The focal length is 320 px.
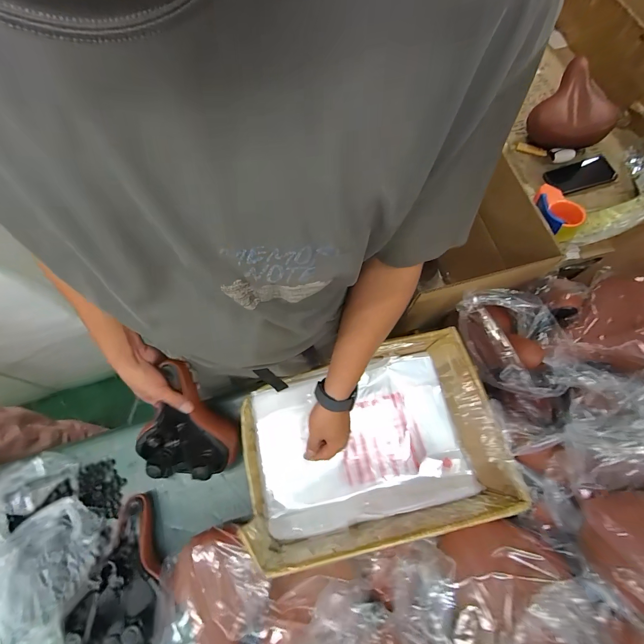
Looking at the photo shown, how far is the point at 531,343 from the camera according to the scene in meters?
0.547

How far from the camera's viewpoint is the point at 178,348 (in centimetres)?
36.3

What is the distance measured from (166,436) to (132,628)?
30.8 cm

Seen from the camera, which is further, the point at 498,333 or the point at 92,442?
the point at 92,442

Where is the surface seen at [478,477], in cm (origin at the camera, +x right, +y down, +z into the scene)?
(29.0, 28.8, 59.1)

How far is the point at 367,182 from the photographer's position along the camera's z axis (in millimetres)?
198

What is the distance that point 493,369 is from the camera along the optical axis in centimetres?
55.7

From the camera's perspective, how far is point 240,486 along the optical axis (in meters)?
0.669

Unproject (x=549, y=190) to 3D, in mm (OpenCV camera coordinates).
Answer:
(540, -312, 756)

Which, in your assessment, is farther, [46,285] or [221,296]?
[46,285]

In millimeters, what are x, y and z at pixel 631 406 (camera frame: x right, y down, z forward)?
(452, 123, 467)

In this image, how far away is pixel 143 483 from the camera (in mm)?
668

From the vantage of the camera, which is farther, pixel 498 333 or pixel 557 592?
pixel 498 333

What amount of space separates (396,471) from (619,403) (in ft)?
1.253

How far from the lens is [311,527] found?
1.871 feet

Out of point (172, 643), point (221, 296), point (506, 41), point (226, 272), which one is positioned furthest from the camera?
point (172, 643)

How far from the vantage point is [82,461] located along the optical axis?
68.8cm

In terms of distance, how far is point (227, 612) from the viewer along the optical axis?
52.0 centimetres

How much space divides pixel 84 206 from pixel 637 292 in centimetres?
76.1

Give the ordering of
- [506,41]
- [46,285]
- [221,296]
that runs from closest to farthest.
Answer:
1. [506,41]
2. [221,296]
3. [46,285]

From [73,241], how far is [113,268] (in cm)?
3.1

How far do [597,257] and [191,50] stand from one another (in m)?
0.898

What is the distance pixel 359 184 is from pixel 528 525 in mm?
550
